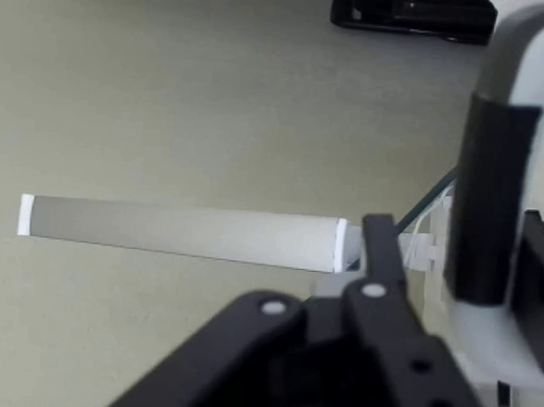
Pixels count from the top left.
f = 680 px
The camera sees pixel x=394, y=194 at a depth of 1.04 m.
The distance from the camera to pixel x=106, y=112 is 1.20 m.
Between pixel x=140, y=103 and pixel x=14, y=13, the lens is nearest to pixel x=140, y=103.
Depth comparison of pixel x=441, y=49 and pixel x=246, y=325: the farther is pixel x=441, y=49.
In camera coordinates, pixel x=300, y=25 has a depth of 1.60 m.
